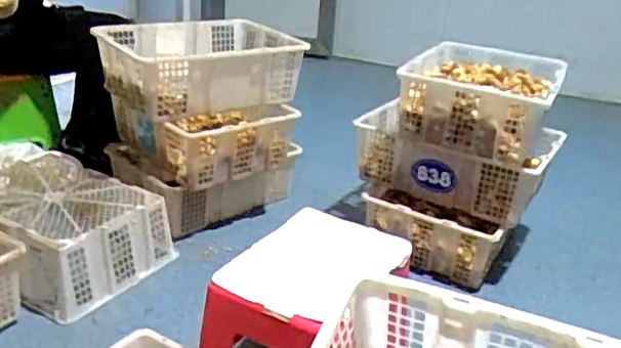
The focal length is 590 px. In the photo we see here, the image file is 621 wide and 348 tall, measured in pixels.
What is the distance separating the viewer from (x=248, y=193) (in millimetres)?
1530

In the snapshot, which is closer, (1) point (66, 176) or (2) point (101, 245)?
(2) point (101, 245)

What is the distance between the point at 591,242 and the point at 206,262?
0.99 m

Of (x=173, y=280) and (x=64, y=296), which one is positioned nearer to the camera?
(x=64, y=296)

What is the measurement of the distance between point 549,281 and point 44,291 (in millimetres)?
1140

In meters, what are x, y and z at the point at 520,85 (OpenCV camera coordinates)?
(0.478, -0.202, 1.350)

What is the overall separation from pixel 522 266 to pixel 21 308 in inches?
44.85

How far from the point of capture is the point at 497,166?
125.9 centimetres

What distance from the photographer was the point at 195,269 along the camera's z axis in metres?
1.36

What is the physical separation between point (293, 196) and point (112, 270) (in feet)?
1.87

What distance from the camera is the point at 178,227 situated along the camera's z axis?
1477 millimetres

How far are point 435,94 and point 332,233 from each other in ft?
1.48

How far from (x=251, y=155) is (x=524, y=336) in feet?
3.04

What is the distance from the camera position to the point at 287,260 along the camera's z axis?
3.060 feet

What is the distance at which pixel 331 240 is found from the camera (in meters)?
0.99

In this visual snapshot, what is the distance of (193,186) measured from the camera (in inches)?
54.57

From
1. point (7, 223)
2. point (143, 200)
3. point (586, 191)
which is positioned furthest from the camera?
point (586, 191)

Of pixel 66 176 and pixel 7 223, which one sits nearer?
pixel 7 223

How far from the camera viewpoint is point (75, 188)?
1.32 m

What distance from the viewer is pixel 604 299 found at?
1.39 metres

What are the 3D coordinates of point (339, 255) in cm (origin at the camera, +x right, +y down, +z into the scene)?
(4.8, 13.3, 96.3)

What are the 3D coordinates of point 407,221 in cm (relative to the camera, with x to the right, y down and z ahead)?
(23.1, 11.4, 141.0)

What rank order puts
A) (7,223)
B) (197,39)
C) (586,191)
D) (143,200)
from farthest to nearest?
1. (586,191)
2. (197,39)
3. (143,200)
4. (7,223)
